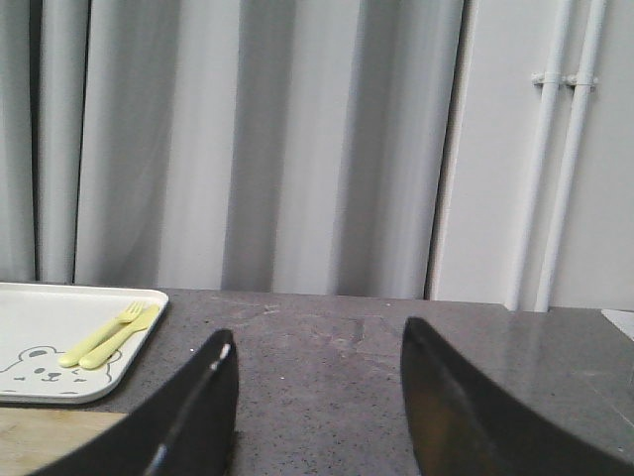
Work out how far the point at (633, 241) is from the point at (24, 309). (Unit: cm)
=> Approximately 88.7 centimeters.
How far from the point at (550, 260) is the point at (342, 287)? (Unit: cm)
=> Just about 32.2 centimeters.
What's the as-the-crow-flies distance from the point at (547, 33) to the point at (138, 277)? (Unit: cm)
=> Best guess: 73.0 centimeters.
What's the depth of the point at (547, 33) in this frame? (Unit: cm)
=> Estimated at 70.7 centimeters.
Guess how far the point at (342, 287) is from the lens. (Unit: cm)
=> Approximately 79.0 centimeters.
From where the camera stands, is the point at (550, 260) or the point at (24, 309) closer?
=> The point at (24, 309) is in front.
